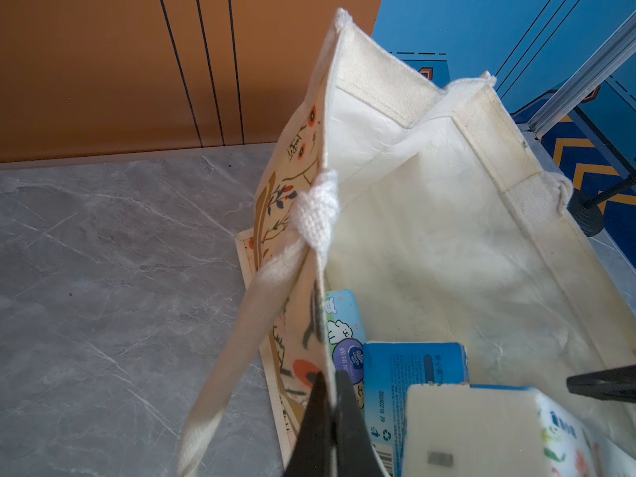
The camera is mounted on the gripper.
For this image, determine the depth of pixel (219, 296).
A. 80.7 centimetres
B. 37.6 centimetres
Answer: B. 37.6 centimetres
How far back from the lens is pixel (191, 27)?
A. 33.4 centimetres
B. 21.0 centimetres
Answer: A. 33.4 centimetres
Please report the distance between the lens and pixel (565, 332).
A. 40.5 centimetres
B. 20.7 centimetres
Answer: B. 20.7 centimetres
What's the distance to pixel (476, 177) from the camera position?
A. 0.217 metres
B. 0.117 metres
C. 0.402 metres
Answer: A. 0.217 metres
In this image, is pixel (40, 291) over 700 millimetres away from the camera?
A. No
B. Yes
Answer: A. No
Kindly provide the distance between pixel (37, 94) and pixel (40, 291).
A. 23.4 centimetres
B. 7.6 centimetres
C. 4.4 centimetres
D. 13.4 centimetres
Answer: A. 23.4 centimetres
